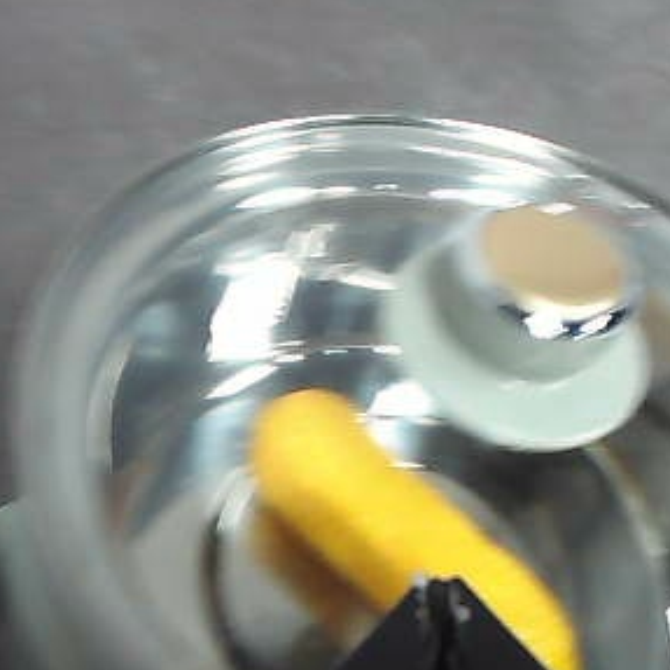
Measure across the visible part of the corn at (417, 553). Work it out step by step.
Physical size ~ 4.1 cm
Edge pixels: (371, 604), (459, 508)
Size in pixels = sqrt((459 - 371)**2 + (604 - 508)**2) = 130 px
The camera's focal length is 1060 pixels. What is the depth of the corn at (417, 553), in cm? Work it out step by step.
Distance from the camera = focal length * physical size / size in pixels = 1060 * 4.1 / 130 = 33.4 cm
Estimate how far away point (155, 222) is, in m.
0.305
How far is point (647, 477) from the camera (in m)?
0.348
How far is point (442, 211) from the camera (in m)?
0.359
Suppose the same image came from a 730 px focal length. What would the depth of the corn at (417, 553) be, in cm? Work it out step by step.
Distance from the camera = focal length * physical size / size in pixels = 730 * 4.1 / 130 = 23.0 cm
